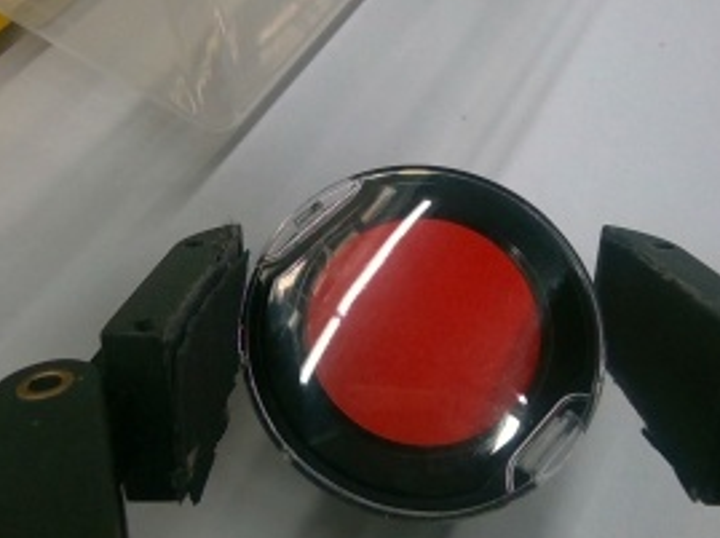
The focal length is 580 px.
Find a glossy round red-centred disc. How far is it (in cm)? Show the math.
Location: (421, 317)
Edge pixels: (306, 333), (539, 333)
Size in the image = 539 - 306 = 233 px
Real size ≈ 3.5 cm
Depth = focal length * real size / size in the image = 580 * 3.5 / 233 = 8.7 cm
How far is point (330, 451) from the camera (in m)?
0.08
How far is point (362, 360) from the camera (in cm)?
8.4
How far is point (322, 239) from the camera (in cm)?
9.2
